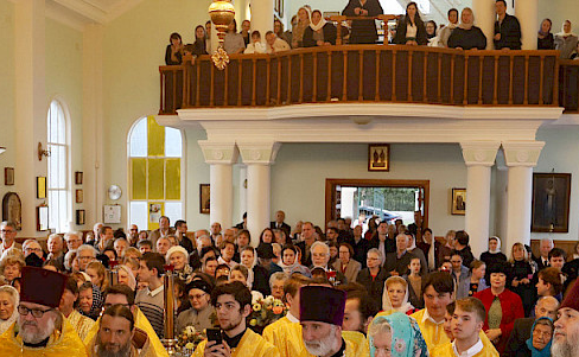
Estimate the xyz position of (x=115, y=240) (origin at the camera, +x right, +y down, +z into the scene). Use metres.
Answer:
(-2.66, 0.95, 10.92)

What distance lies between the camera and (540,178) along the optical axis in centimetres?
1617

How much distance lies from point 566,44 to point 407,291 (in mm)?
10007

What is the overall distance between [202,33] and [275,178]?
13.7 ft

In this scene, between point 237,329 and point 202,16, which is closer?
point 237,329

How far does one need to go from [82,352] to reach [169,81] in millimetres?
11627

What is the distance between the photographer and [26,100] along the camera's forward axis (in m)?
16.2

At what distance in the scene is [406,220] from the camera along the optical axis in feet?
55.2

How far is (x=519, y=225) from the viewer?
1317 cm

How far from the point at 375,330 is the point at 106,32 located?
17.3m

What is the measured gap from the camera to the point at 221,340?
3.67 m

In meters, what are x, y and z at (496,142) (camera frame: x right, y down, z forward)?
(3.84, -0.66, 12.80)

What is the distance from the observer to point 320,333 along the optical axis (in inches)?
149

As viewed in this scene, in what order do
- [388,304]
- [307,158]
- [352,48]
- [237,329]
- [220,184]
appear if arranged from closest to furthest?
[237,329], [388,304], [352,48], [220,184], [307,158]

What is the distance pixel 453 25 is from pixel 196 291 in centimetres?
904

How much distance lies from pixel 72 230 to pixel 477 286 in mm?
12584

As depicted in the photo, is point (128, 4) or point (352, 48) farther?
point (128, 4)

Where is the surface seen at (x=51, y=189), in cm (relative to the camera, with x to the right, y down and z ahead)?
(-590, 27, 1781)

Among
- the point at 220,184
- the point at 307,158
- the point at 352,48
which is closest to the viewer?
the point at 352,48

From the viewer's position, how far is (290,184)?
57.8ft

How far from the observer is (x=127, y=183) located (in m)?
19.1

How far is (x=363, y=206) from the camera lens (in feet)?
56.8

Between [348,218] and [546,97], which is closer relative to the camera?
[546,97]
